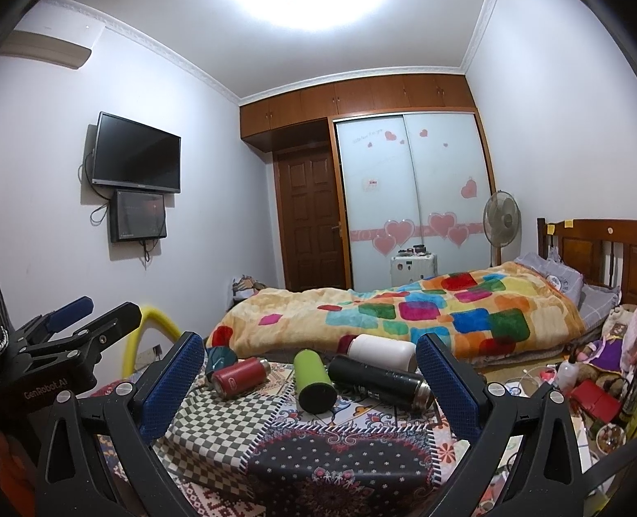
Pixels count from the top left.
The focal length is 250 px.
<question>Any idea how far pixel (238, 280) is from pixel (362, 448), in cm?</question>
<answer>about 223 cm</answer>
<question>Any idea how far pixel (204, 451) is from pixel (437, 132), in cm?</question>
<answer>about 269 cm</answer>
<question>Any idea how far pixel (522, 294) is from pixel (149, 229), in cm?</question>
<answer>about 195 cm</answer>
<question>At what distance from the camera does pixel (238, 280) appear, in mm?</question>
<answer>about 2343 mm</answer>
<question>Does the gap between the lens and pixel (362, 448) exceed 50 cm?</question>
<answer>no</answer>
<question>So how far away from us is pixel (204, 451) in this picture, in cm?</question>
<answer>about 27 cm</answer>
